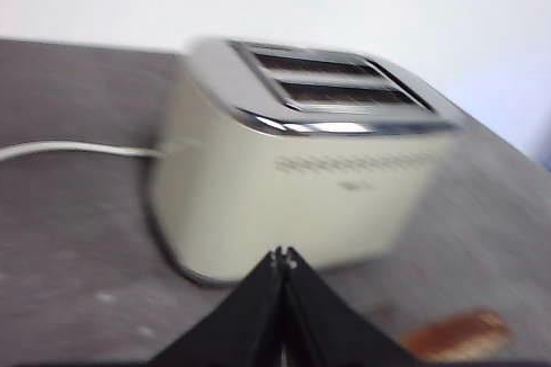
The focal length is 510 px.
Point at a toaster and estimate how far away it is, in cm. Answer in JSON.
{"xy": [310, 150], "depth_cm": 37.1}
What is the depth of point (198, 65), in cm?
39.4
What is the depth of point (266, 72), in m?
0.411
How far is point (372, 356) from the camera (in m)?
0.080
